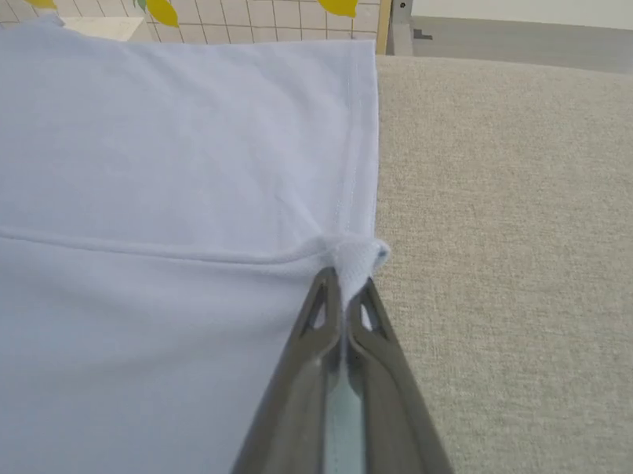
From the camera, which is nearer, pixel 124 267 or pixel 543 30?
pixel 124 267

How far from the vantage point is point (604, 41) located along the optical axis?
0.88 m

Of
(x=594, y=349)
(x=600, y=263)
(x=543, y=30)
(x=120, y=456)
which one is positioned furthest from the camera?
(x=543, y=30)

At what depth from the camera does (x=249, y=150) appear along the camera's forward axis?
0.22m

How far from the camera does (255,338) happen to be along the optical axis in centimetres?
15.4

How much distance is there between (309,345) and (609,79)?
0.34m

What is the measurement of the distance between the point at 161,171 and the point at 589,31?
1.05 meters

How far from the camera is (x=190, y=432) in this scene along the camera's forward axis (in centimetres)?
13.8

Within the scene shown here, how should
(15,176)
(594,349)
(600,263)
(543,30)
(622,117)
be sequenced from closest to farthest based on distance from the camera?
1. (594,349)
2. (600,263)
3. (15,176)
4. (622,117)
5. (543,30)

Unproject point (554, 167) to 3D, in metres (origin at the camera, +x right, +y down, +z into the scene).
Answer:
(0.137, -0.040, 0.218)

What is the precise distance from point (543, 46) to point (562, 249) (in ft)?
3.15

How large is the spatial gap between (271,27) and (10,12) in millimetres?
547

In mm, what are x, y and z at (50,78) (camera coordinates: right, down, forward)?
(-185, -110, 272)

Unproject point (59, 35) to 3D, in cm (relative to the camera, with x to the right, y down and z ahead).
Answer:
(-20.1, -15.8, 30.5)

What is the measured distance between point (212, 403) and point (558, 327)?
145mm

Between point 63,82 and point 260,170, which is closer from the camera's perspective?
point 260,170

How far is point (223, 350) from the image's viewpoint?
153mm

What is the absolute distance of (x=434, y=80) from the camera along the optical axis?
0.905 feet

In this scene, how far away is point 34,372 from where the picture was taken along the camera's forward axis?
150 millimetres

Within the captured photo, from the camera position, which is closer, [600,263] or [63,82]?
[600,263]

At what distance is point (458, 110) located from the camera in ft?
0.82

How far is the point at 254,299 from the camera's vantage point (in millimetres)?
162

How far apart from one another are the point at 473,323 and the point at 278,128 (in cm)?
15.1
